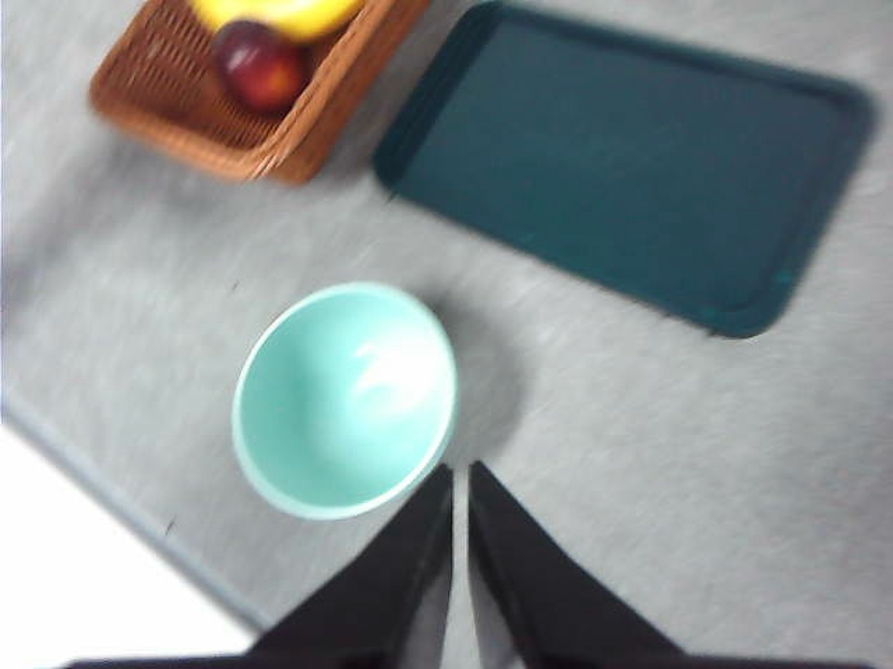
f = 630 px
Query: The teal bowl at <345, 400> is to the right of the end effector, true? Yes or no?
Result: No.
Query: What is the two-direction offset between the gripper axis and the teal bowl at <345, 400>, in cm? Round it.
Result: 7 cm left; 10 cm down.
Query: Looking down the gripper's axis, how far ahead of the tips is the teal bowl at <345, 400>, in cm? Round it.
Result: 23 cm forward.
